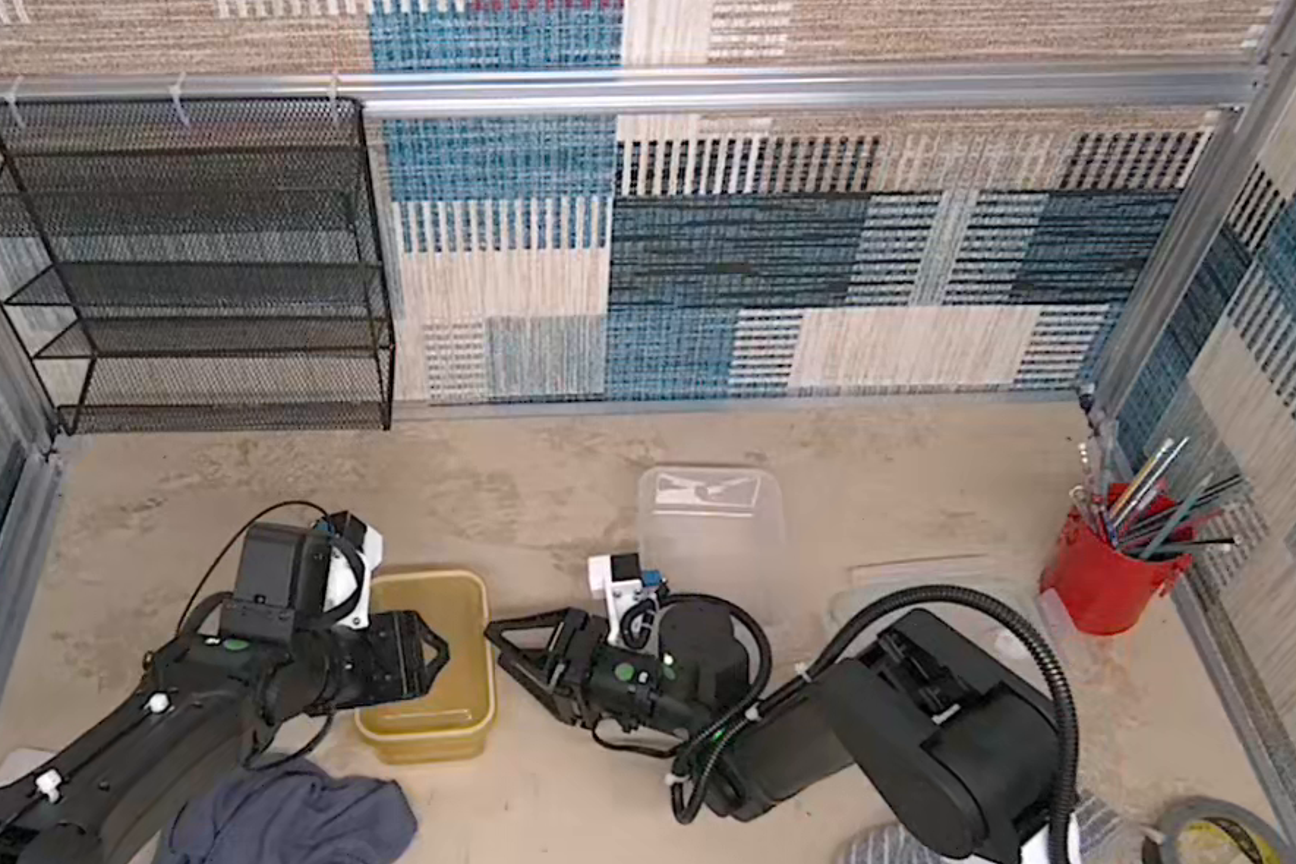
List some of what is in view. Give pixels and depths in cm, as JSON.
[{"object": "pens in red cup", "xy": [1154, 507], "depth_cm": 100.1}, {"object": "dark blue cloth", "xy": [258, 857], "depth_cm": 86.5}, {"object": "black wire mesh shelf", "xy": [163, 262], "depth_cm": 111.4}, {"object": "red pen holder cup", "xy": [1103, 587], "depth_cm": 101.1}]
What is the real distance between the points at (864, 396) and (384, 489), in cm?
55.6
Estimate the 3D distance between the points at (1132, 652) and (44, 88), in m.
1.09
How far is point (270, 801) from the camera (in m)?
0.88
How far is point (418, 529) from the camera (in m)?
1.14
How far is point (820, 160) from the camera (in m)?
1.05
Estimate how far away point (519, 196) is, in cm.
107.2
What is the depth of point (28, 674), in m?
1.03
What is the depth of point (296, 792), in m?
0.88
